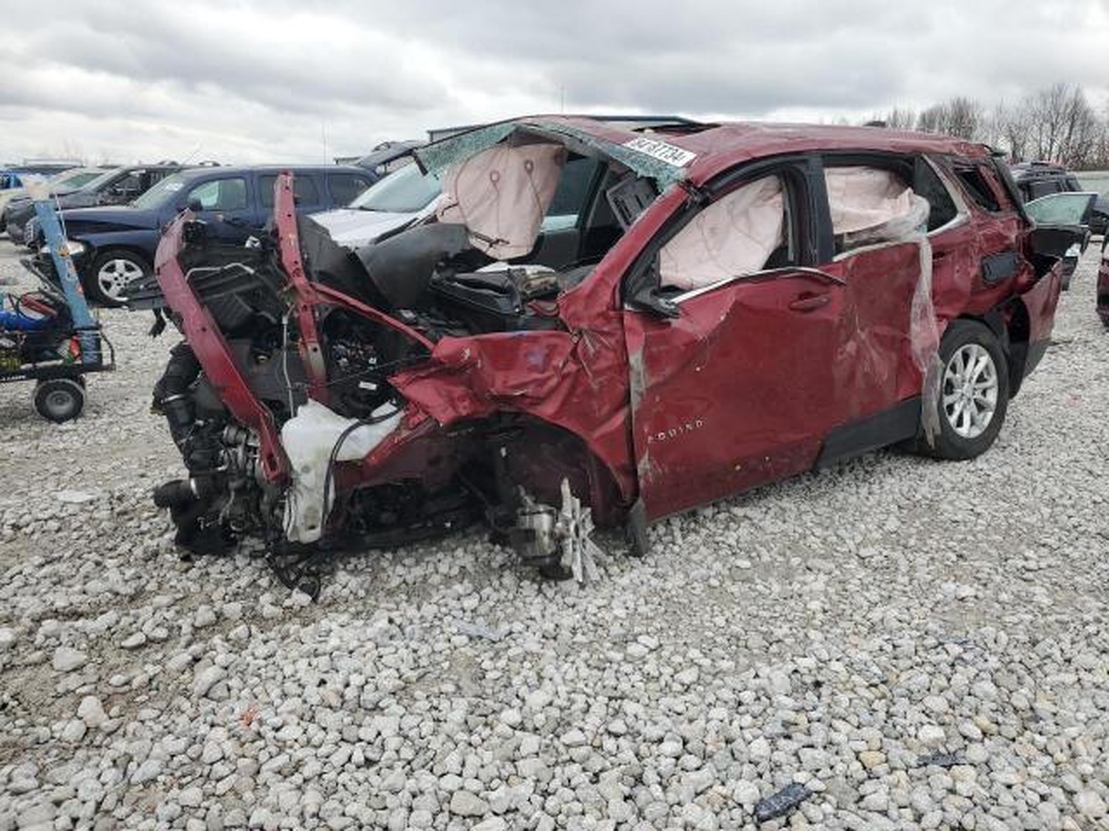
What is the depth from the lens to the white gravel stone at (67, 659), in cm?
307.6
